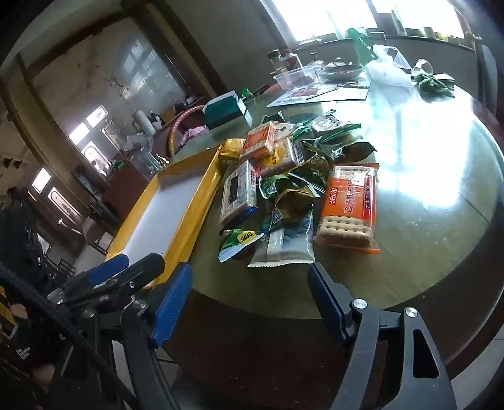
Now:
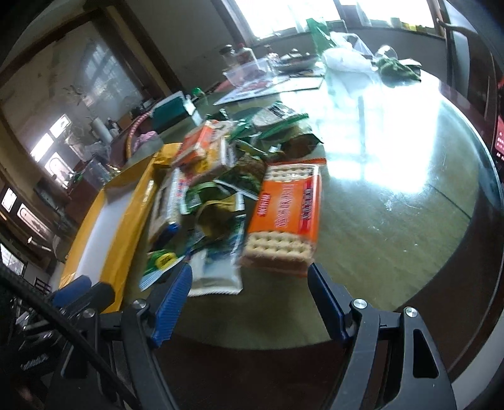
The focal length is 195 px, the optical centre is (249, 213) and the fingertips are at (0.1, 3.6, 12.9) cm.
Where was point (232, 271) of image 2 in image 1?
[308, 246]
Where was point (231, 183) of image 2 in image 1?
[302, 177]
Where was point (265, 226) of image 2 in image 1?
[335, 212]
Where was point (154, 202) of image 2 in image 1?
[222, 189]
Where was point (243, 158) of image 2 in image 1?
[313, 157]
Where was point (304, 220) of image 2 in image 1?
[366, 208]
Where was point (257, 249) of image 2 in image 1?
[330, 228]
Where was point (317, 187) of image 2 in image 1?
[374, 186]
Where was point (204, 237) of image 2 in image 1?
[283, 218]
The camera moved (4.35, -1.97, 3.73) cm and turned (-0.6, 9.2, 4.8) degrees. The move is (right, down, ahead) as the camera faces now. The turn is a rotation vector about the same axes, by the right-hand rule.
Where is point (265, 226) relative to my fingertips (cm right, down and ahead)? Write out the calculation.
Match in image 1: (335, 212)
Lens distortion: too large to triangulate
Depth ≈ 15.8 cm
Right of the camera = (x - centre x) * depth / focal length = (265 - 249) * 15.8 / 195 = 1.3 cm
Down from the camera = (y - centre y) * depth / focal length = (226 - 213) * 15.8 / 195 = 1.1 cm
Offset = (right, down, depth) - fingertips = (1.3, 1.1, 15.8) - (0.1, 3.6, 12.9) = (1.2, -2.5, 2.9) cm
Is that point where the fingertips would close? no
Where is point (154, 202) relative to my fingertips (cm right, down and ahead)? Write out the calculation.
Match in image 1: (222, 189)
Lens distortion: too large to triangulate
Depth ≈ 29.4 cm
Right of the camera ≈ -15.8 cm
Down from the camera ≈ -1.8 cm
Offset = (right, down, depth) - fingertips = (-15.8, -1.8, 29.4) - (0.1, 3.6, 12.9) = (-15.9, -5.4, 16.5) cm
Is that point where the fingertips would close? no
